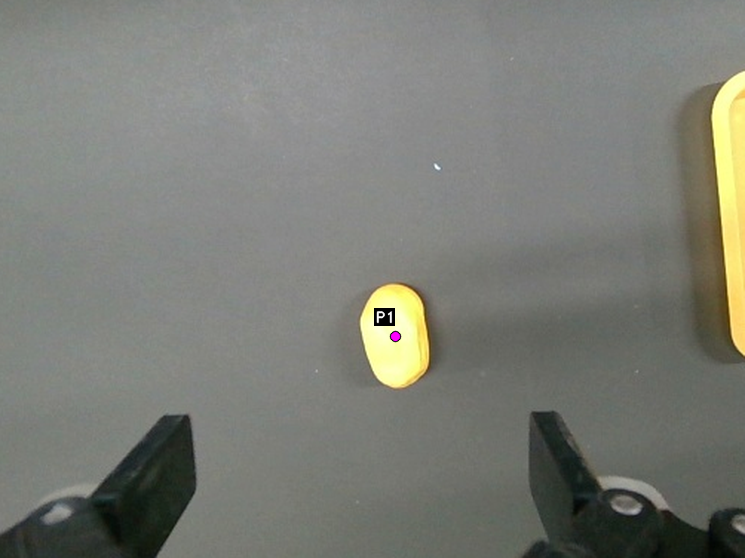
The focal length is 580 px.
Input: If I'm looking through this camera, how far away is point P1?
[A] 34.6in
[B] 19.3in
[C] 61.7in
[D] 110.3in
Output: [B] 19.3in
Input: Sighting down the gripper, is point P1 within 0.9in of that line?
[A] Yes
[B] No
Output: [B] No
